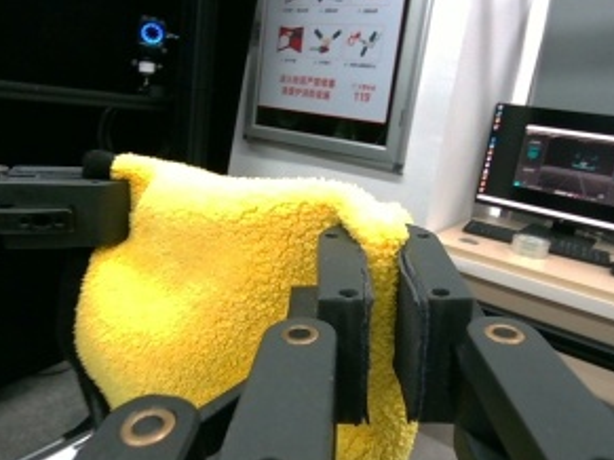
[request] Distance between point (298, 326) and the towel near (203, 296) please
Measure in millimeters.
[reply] 85 millimeters
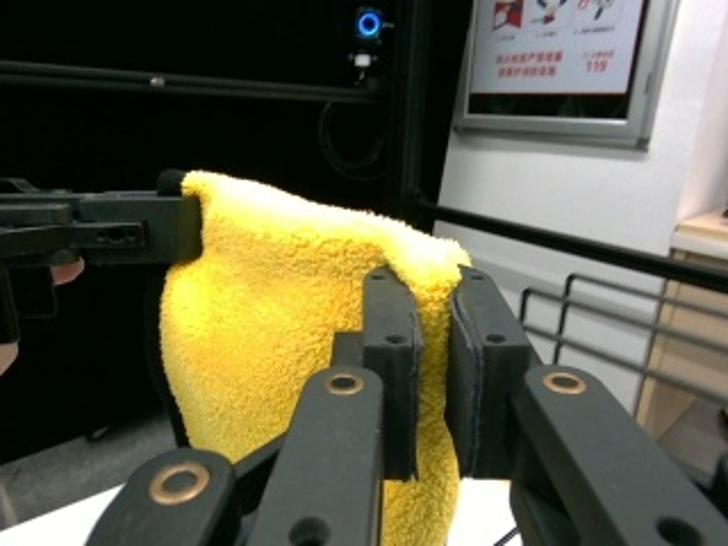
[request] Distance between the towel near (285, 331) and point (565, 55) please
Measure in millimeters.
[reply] 1481 millimeters
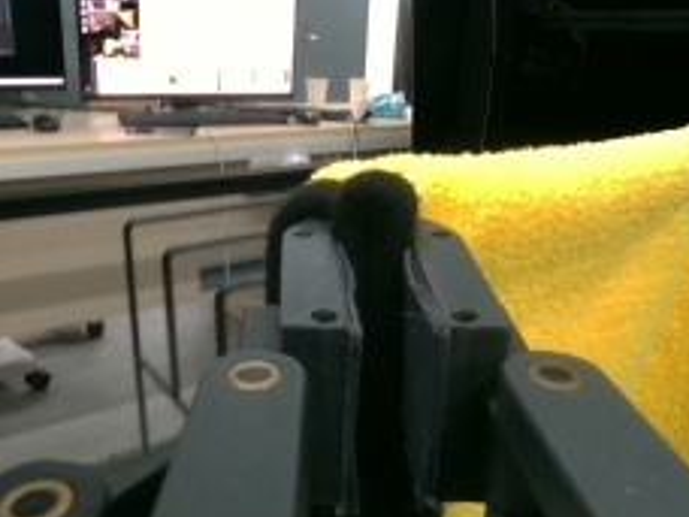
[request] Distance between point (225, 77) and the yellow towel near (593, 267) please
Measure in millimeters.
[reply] 1813 millimeters
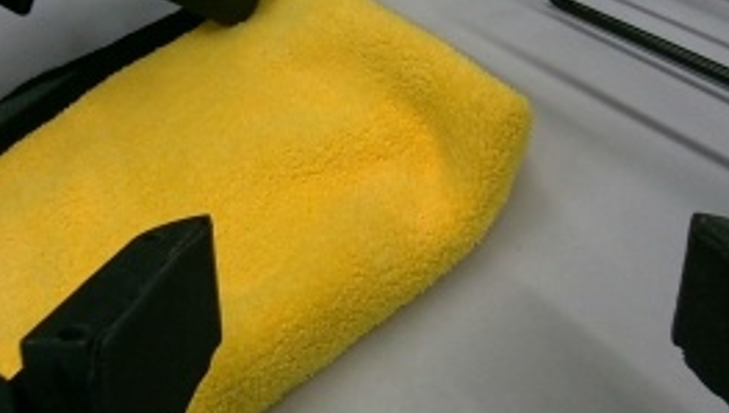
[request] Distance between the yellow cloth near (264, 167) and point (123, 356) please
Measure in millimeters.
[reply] 105 millimeters
